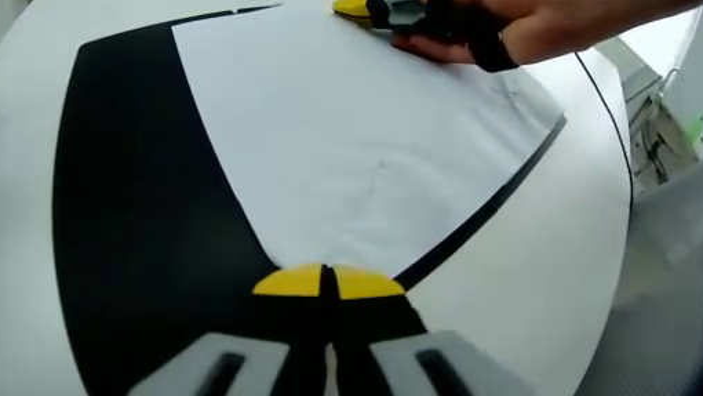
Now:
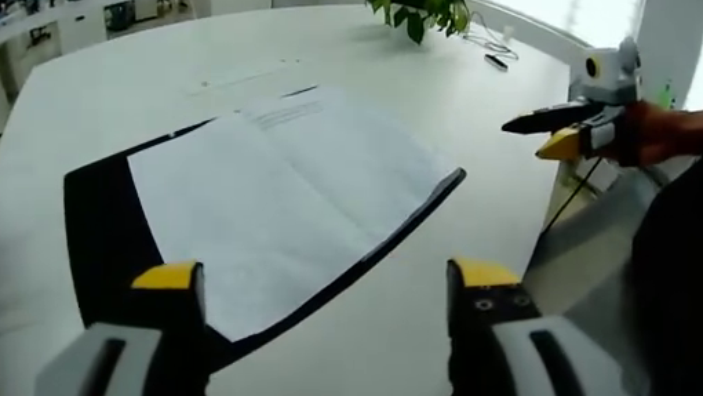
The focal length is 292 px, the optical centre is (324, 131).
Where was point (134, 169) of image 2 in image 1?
[179, 39]
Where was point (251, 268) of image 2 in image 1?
[367, 173]
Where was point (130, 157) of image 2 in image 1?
[175, 27]
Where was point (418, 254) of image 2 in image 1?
[551, 188]
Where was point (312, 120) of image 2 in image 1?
hidden
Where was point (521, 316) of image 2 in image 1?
on the gripper
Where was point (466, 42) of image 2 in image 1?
hidden
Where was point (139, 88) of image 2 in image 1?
out of view
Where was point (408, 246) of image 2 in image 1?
[541, 177]
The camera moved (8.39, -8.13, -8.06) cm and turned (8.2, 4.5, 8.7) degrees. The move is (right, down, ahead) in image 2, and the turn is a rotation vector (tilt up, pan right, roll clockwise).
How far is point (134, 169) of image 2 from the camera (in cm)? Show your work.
Same point in image 1: (179, 39)
Lens distortion: too large to triangulate
Estimated depth ≈ 32.4 cm
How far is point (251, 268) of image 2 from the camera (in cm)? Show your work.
Same point in image 1: (367, 173)
Lens distortion: too large to triangulate
Estimated depth ≈ 24.0 cm
